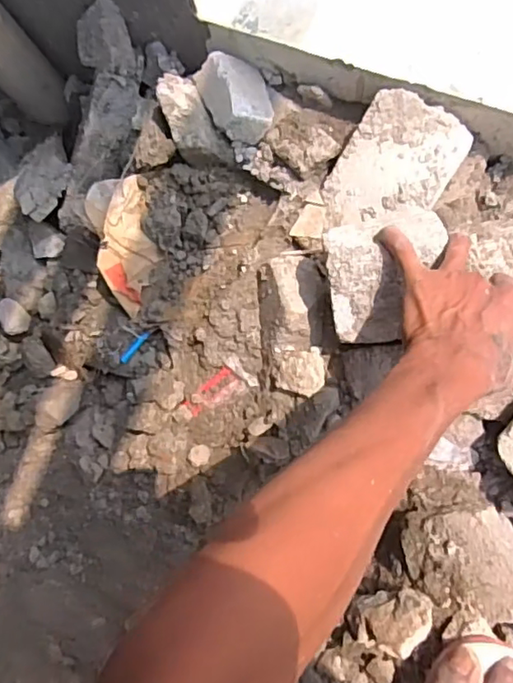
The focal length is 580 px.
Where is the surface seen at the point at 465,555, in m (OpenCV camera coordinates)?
(0.178, 0.182, 0.495)

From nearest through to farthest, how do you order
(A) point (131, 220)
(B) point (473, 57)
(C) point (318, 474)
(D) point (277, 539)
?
(D) point (277, 539), (C) point (318, 474), (B) point (473, 57), (A) point (131, 220)

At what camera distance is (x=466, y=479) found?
0.534 meters

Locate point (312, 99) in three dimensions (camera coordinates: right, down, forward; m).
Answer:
(0.059, -0.255, 0.612)

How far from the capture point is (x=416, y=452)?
1.047ft

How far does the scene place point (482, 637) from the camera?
18.69 inches

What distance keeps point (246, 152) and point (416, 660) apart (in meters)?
0.511

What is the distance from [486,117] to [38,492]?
2.129 ft

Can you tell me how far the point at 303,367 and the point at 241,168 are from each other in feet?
0.767

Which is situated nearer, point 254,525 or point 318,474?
point 254,525

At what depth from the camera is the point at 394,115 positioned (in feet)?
1.810

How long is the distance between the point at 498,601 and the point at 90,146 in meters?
0.606

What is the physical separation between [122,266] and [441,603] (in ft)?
1.477

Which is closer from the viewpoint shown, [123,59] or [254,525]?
[254,525]

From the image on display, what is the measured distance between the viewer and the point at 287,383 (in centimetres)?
54.9

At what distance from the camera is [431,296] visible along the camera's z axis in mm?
425

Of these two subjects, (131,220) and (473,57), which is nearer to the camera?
(473,57)

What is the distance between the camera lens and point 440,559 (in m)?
0.498

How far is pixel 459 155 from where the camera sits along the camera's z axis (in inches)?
21.52

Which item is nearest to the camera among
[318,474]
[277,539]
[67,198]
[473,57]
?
[277,539]

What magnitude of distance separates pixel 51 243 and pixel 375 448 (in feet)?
1.822

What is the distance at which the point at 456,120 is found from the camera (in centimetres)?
54.1

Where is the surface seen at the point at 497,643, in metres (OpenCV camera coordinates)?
(0.196, 0.246, 0.473)
